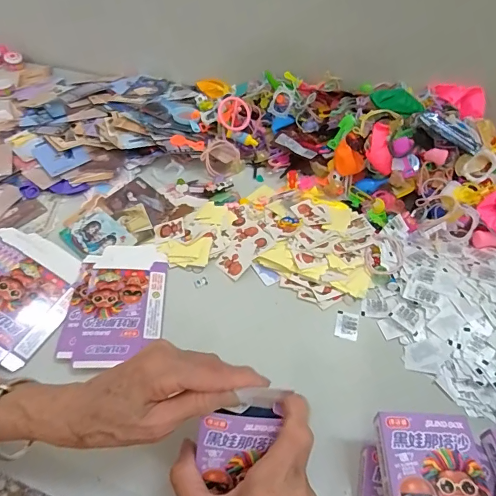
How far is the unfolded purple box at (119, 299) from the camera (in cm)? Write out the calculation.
Endpoints: (112, 245), (112, 366)
True size ≈ 13.5 cm
Apparent size = 366 − 245 = 121 px
Focal length ≈ 390 px
Distance from the camera = focal length × true size / apparent size = 390 × 13.5 / 121 = 43.5 cm
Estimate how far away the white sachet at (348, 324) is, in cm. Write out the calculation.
Endpoints: (349, 312), (345, 339)
True size ≈ 2.9 cm
Apparent size = √((349 − 345)² + (339 − 312)²) = 27 px
Distance from the camera = focal length × true size / apparent size = 390 × 2.9 / 27 = 41.9 cm
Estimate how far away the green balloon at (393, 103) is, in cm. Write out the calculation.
Endpoints: (369, 95), (424, 109)
True size ≈ 7.6 cm
Apparent size = √((424 − 369)² + (109 − 95)²) = 57 px
Distance from the camera = focal length × true size / apparent size = 390 × 7.6 / 57 = 52.0 cm
